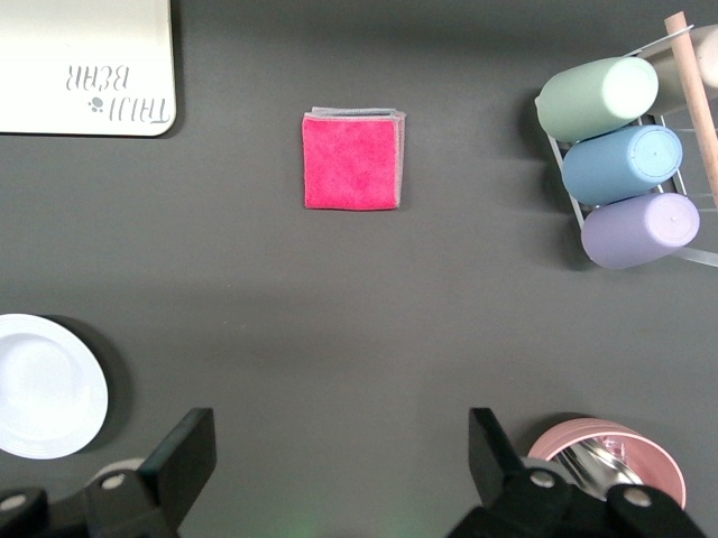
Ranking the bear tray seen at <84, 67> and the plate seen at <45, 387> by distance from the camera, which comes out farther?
plate
